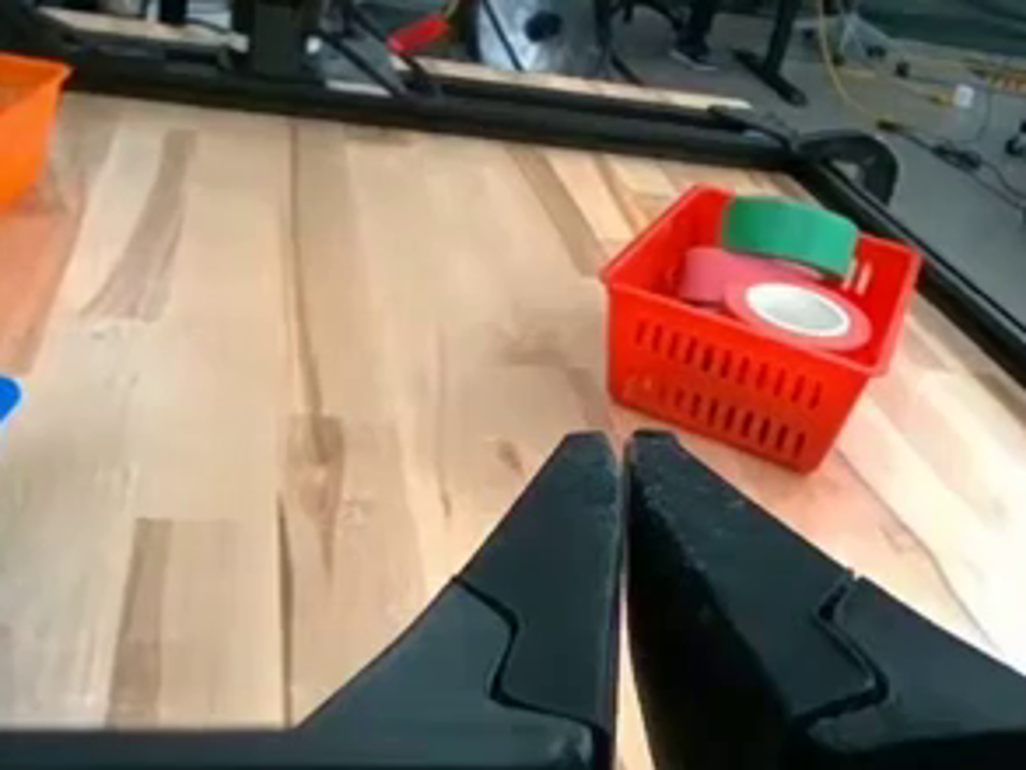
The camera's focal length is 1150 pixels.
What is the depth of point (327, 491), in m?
0.39
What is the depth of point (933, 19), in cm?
418.4
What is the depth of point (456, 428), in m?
0.44
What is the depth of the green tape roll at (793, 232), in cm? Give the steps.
True span ≈ 5.9 cm
Edge pixels: (727, 217), (853, 249)
Span in pixels = √((853 − 727)² + (249 − 217)²) = 130 px
Depth = focal length × true span / span in pixels = 1150 × 5.9 / 130 = 52.2 cm
